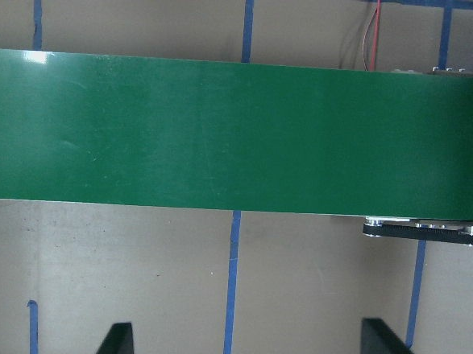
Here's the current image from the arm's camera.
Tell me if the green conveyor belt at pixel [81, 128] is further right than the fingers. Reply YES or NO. NO
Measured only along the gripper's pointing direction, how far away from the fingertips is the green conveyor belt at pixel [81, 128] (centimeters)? 22.7 cm from the fingertips.
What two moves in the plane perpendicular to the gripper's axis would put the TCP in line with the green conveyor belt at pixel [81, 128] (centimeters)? Shift 14.8 cm to the left and 9.8 cm up.
